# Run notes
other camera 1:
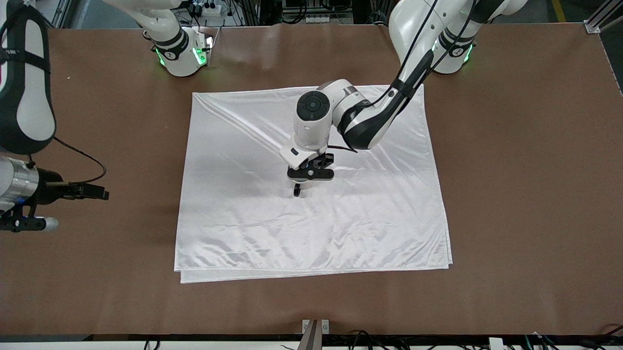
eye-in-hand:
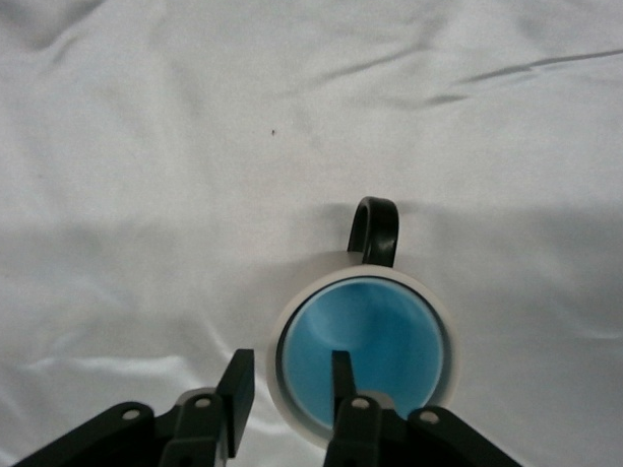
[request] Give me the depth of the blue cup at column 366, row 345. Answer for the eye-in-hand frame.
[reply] Approximately 25.0cm.
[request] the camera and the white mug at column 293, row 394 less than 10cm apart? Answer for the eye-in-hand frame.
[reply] No.
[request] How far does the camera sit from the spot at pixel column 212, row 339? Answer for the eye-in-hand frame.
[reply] Approximately 27.2cm.
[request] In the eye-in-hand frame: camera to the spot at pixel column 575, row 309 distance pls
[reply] Approximately 27.6cm.
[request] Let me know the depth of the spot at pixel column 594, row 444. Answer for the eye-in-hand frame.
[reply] Approximately 28.9cm.
